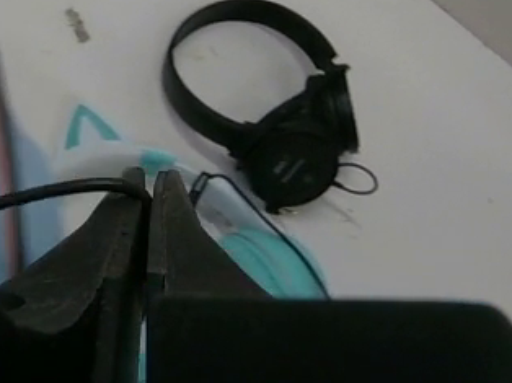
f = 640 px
Give your best guess for how wide the black headphones near (289, 150) is. I need it in mm. Tell me briefly.
I'd estimate 168 mm.

Give me the depth of the black headphones near (289, 150). I need it in mm. Tell me briefly.
Roughly 450 mm.

